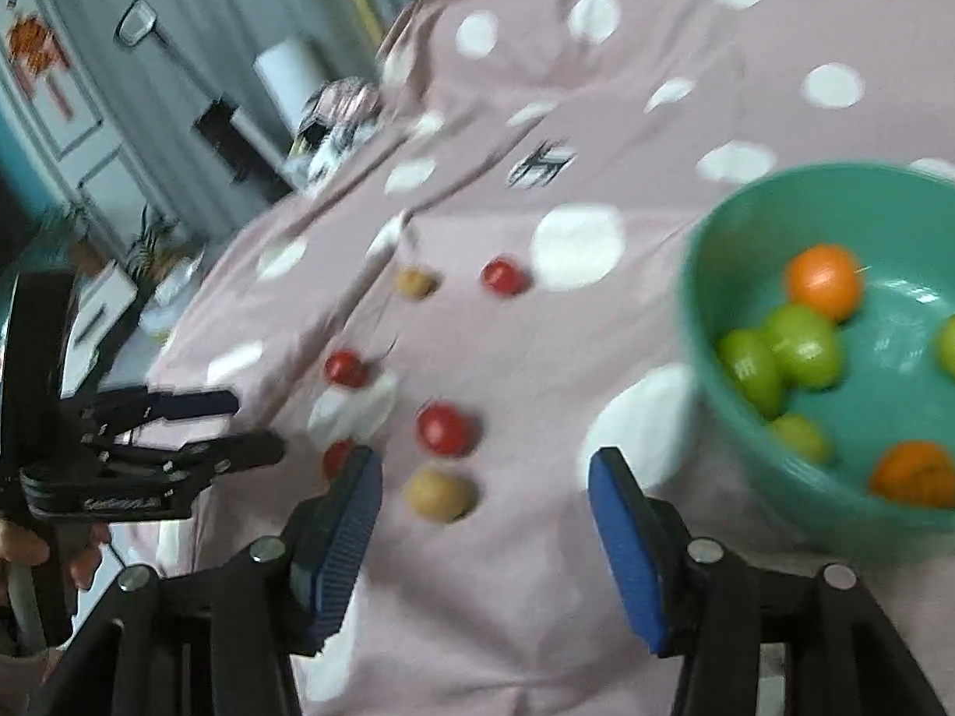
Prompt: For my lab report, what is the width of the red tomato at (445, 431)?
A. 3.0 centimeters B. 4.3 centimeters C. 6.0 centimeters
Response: A. 3.0 centimeters

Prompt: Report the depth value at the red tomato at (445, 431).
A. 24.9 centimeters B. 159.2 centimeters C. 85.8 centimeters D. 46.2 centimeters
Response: A. 24.9 centimeters

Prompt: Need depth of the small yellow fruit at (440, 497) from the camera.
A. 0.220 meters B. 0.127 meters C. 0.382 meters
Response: A. 0.220 meters

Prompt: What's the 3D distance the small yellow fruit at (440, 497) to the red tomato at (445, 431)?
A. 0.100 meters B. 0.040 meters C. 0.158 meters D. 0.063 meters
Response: B. 0.040 meters

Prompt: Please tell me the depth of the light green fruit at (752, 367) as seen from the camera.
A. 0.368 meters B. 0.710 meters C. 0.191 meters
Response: C. 0.191 meters

